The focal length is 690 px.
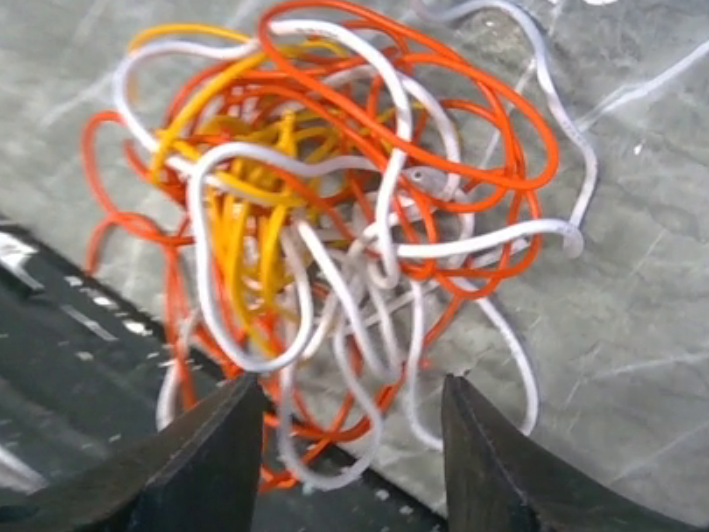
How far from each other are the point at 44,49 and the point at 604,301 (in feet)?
0.576

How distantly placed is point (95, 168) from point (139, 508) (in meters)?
0.152

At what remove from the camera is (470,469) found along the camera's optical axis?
97 mm

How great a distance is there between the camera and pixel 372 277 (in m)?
0.171

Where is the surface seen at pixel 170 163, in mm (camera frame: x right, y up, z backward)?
(-40, 22, -153)

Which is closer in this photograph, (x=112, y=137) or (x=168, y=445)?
(x=168, y=445)

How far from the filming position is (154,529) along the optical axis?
76 millimetres

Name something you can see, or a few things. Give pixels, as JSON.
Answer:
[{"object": "cables", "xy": [329, 188]}]

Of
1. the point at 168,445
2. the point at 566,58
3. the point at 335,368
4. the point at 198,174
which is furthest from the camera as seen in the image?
the point at 335,368

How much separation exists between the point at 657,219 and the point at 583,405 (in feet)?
0.162

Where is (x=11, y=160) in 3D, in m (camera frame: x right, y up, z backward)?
(-0.105, 0.032, -0.216)

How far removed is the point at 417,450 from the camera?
0.184 meters

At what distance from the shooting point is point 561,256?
17.1 cm

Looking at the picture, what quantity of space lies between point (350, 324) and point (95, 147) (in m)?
0.097

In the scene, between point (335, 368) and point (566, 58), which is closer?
point (566, 58)

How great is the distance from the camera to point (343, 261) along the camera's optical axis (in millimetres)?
168

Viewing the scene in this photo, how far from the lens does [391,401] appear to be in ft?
0.605

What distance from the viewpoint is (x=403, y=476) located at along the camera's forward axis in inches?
7.31
